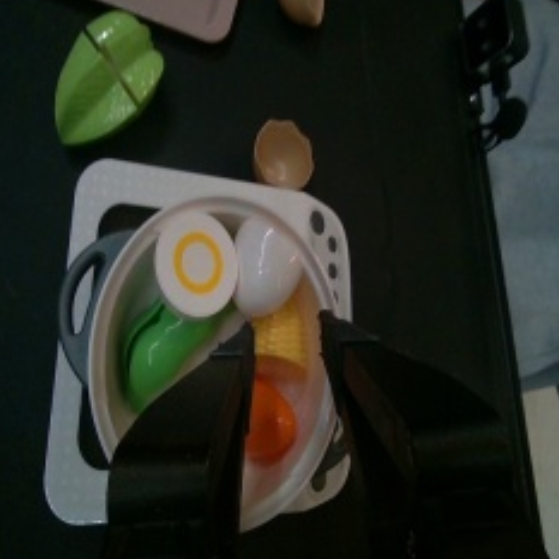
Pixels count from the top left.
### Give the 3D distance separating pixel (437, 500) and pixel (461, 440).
about 1.0 cm

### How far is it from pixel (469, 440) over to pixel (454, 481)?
about 0.6 cm

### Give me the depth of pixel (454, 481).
about 7.1 cm

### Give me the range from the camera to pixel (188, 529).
about 6.9 cm

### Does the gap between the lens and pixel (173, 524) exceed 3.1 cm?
yep

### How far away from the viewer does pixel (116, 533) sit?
about 6.9 cm

